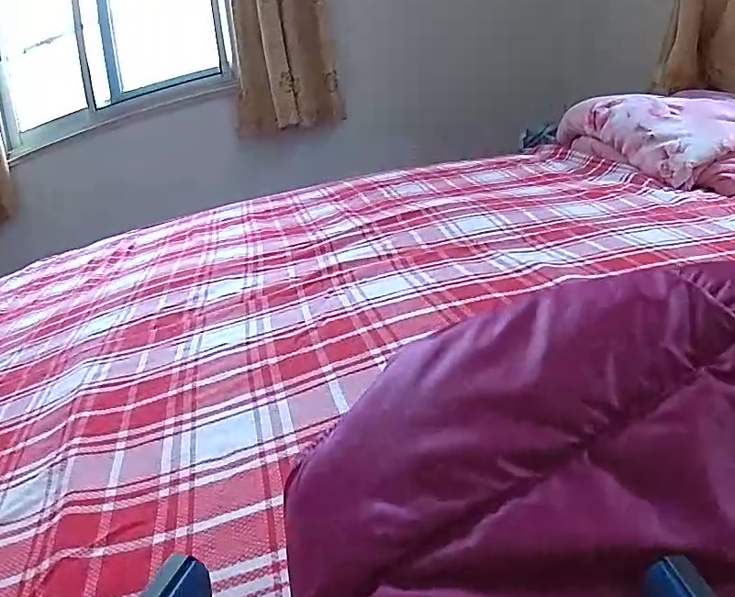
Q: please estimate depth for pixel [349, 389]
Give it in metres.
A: 0.385 m
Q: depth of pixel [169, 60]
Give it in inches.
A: 75.8 in
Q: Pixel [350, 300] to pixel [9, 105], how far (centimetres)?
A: 208.4 cm
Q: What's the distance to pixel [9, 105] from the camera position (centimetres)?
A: 183.1 cm
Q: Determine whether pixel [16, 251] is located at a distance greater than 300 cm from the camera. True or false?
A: False
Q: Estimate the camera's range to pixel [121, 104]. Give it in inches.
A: 75.0 in
